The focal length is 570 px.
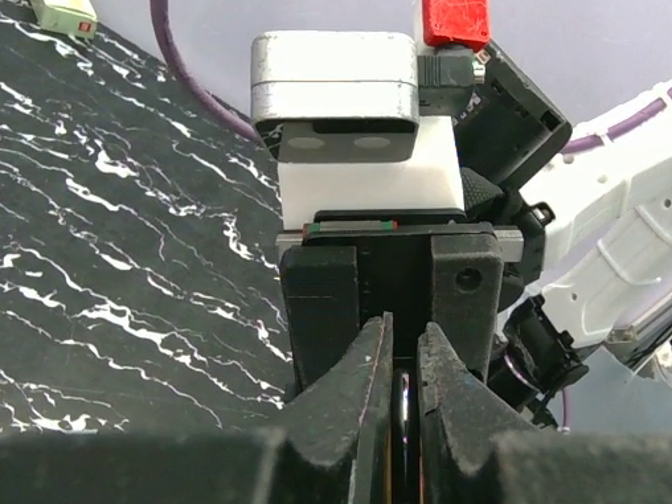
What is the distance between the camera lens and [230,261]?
1.936 feet

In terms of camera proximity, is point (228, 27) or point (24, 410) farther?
point (228, 27)

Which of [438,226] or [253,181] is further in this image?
[253,181]

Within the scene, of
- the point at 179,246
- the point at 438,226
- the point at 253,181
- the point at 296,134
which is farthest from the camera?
the point at 253,181

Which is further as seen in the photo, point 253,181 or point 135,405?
point 253,181

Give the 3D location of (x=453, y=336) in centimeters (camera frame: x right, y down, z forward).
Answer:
(3.6, 2.6, 17.1)

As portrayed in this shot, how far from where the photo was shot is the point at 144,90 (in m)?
0.73

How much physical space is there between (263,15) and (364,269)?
66.4cm

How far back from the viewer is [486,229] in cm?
17.2

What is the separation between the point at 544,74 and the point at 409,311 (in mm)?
618

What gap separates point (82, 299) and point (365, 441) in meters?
0.46

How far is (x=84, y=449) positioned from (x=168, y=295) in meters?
0.51

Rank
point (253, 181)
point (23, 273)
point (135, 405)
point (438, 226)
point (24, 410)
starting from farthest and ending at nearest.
1. point (253, 181)
2. point (23, 273)
3. point (135, 405)
4. point (24, 410)
5. point (438, 226)

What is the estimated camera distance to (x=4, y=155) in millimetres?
552

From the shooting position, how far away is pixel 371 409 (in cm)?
8.6

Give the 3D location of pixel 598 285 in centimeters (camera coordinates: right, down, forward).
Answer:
(23.2, 2.9, 47.9)

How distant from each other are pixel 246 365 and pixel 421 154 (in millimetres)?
375

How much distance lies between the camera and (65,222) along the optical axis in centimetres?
53.0

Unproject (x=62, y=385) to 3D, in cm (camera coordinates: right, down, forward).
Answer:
(-18.9, 9.4, 42.6)

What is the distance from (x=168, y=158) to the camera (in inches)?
25.94

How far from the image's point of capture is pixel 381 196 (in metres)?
0.18

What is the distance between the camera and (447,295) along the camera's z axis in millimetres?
166
